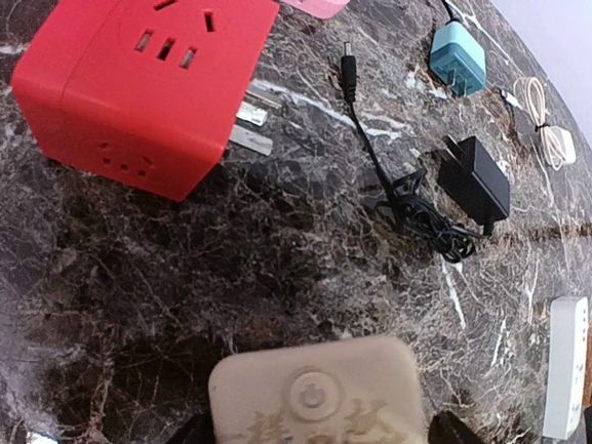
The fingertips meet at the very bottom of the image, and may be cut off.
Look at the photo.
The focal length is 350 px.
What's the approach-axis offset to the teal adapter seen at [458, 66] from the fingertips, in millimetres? Estimated 181 millimetres.
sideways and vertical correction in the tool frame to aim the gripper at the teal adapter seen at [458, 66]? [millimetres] Aligning the claw with the teal adapter seen at [458, 66] in the gripper's frame takes 94 millimetres to the right and 117 millimetres up.
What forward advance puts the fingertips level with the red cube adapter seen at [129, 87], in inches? Roughly 0.6 inches.
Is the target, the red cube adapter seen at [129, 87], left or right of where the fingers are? Hmm, left.
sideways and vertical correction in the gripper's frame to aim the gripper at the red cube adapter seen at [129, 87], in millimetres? Move 47 millimetres to the left and 93 millimetres up.
